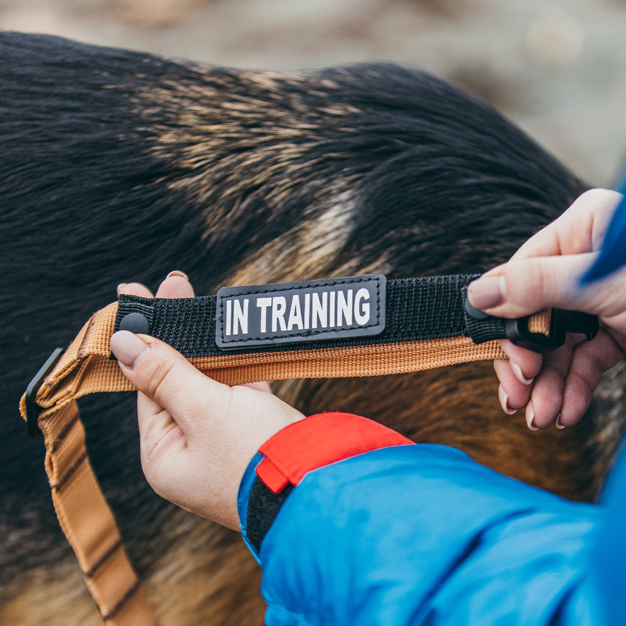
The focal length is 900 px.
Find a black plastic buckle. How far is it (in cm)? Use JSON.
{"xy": [36, 388], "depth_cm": 48.1}
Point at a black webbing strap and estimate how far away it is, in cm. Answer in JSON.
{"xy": [403, 318], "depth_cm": 48.5}
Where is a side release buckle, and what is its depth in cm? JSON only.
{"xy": [556, 330], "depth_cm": 46.5}
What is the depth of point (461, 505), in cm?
41.5
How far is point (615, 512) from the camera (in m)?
0.314
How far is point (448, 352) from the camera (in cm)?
49.4
